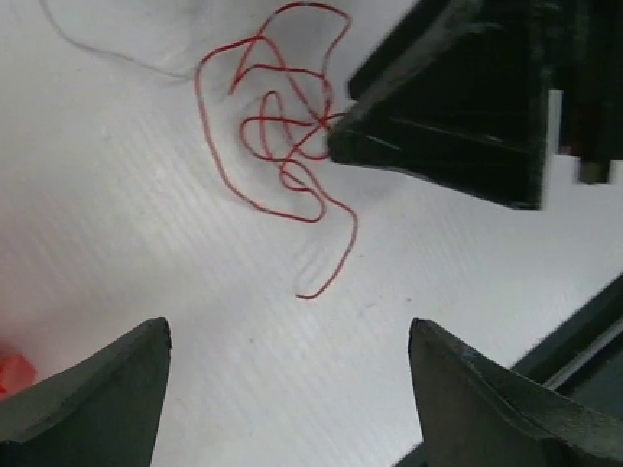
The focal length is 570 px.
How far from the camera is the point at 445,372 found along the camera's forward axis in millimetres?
116

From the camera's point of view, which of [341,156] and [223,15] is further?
[223,15]

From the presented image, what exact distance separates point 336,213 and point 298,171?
27 millimetres

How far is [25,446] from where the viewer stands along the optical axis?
6.9 cm

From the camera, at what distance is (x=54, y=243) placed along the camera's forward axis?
0.744 feet

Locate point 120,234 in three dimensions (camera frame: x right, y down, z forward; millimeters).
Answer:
(-80, 1, 237)

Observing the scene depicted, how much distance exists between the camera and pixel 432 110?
0.598 ft

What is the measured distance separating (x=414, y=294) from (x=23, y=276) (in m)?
0.18

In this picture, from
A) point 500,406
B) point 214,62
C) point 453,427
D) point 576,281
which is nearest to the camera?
point 500,406

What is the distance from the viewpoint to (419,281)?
0.29 metres

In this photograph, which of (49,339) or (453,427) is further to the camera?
(49,339)

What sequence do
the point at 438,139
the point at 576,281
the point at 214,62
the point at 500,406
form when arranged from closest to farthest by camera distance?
the point at 500,406, the point at 438,139, the point at 214,62, the point at 576,281

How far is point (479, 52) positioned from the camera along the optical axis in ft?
0.53

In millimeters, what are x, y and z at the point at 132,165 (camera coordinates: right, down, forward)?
(-75, -28, 238)

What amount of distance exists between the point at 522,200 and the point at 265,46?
0.451 feet

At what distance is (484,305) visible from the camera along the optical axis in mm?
310

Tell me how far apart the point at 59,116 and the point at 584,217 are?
284mm

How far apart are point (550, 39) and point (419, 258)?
0.16 meters

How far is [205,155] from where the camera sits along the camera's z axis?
25.0cm

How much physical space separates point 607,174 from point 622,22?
0.05 m

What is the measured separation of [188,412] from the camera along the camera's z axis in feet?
0.82

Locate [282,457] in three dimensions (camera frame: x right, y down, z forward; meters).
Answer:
(-0.014, 0.108, 0.267)
